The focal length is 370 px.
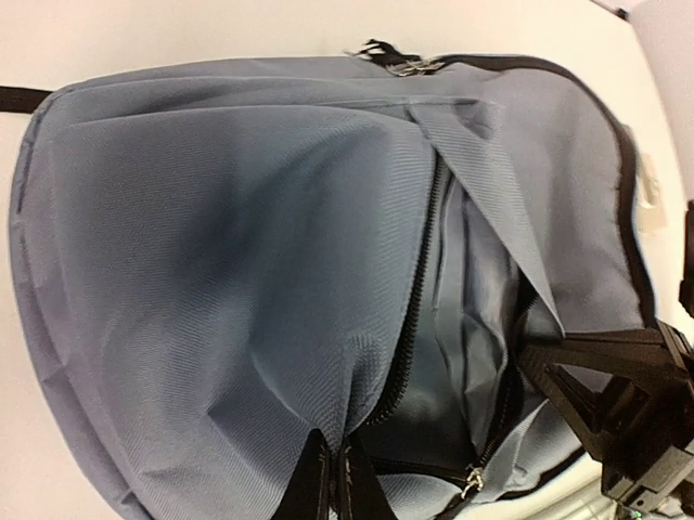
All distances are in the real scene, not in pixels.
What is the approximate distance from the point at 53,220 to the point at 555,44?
22.04 inches

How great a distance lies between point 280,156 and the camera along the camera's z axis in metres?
0.194

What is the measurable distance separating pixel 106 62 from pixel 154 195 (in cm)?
15.7

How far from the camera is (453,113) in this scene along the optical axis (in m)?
0.208

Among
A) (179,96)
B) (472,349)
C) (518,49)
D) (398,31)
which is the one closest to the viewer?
(472,349)

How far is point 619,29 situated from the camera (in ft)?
1.419

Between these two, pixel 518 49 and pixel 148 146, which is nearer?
pixel 148 146

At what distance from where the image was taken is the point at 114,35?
0.795 feet

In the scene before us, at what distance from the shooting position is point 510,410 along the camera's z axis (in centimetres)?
17.5

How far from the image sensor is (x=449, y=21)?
12.74 inches

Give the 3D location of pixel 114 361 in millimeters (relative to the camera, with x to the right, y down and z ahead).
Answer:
(-135, 65, 188)

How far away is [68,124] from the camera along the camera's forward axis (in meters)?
0.204

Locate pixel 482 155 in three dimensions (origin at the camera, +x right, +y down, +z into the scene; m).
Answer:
(0.081, -0.055, 0.193)

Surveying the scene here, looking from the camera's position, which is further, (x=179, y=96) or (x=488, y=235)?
(x=179, y=96)

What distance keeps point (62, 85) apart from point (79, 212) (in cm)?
13.5

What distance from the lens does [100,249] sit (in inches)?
7.74

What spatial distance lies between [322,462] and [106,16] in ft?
1.222

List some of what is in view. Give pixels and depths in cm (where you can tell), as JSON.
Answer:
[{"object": "bag", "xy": [217, 271], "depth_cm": 18.9}, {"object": "black strap", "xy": [18, 98]}]
